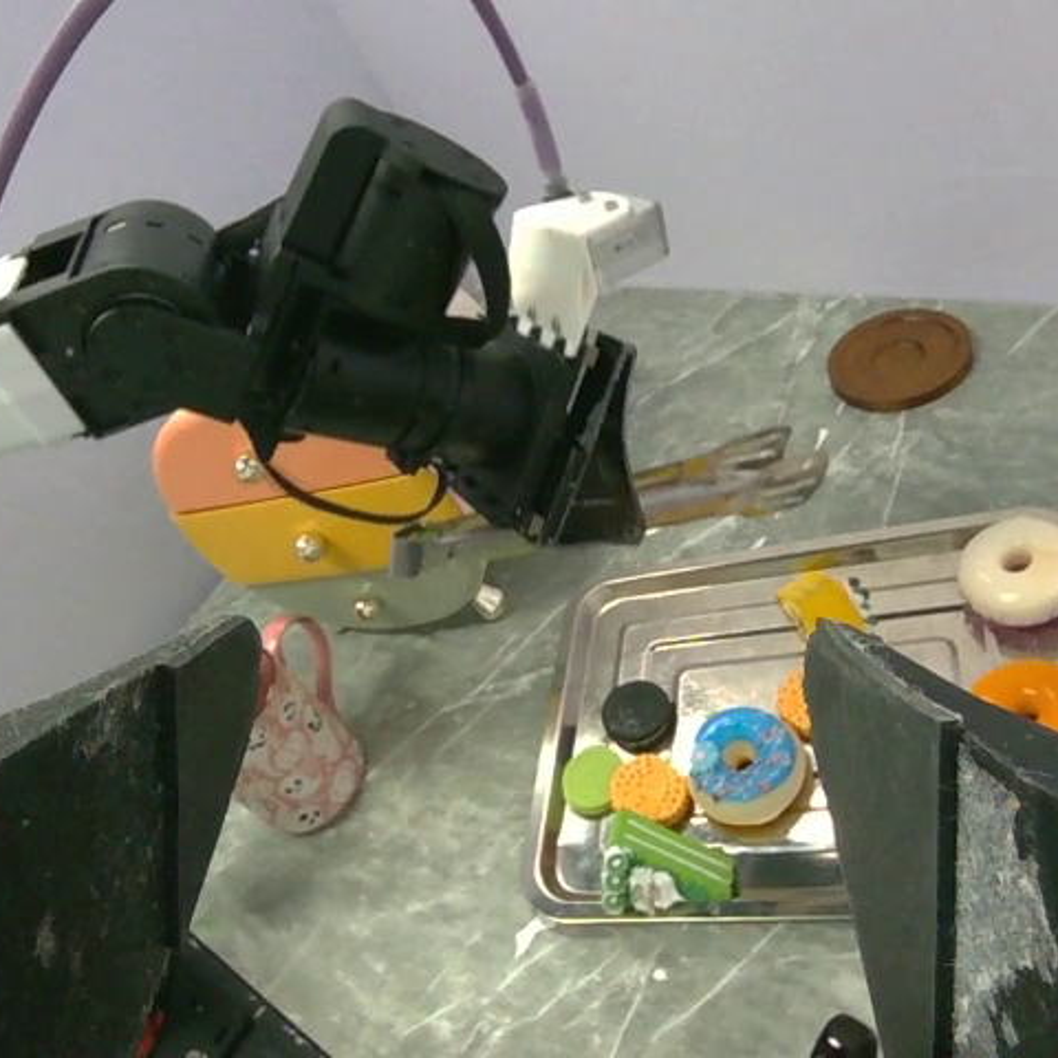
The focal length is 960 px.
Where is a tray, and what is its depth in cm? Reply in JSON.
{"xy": [682, 627], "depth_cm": 67.0}
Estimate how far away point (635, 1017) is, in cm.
50.7
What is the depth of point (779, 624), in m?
0.637
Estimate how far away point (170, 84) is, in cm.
83.2
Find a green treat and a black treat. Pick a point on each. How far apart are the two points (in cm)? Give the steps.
Green treat: pixel (668, 849), depth ≈ 52.8 cm
Black treat: pixel (635, 710), depth ≈ 61.9 cm
Offset across the image ≈ 6.0 cm
Depth offset = 61.9 - 52.8 = 9.1 cm
Straight-line distance = √(offset across the image² + depth offset²) = √(6.0² + 9.1²) = 10.9 cm
